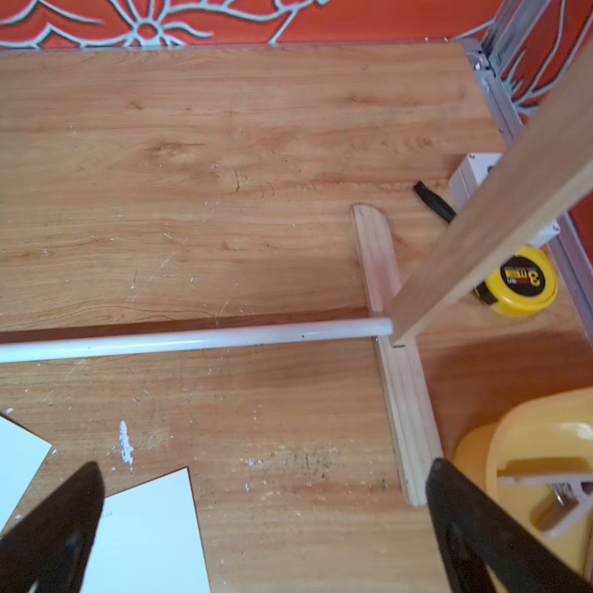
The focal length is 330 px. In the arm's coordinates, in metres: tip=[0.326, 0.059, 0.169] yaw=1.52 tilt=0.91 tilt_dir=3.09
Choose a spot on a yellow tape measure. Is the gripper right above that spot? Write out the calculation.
Yellow tape measure: pixel (518, 279)
Spot straight below the gripper: (265, 466)
Error right in the image ≈ 0.200 m
Error up in the image ≈ 0.127 m
Image right, in the arm's axes = (cos(yaw), sin(yaw)) = (cos(1.52), sin(1.52)) = (0.051, 0.999)
Image up, in the arm's axes = (-sin(yaw), cos(yaw)) = (-0.999, 0.051)
Move = error right × image right + error up × image up = 0.200 × (0.051, 0.999) + 0.127 × (-0.999, 0.051) = (-0.117, 0.206) m
Goal = tip + move = (0.326, 0.059) + (-0.117, 0.206) = (0.209, 0.265) m
Distance to move = √((-0.117)² + 0.206²) = 0.237 m
Lined up (within 0.02 m)? 0.237 ≥ 0.02, so no
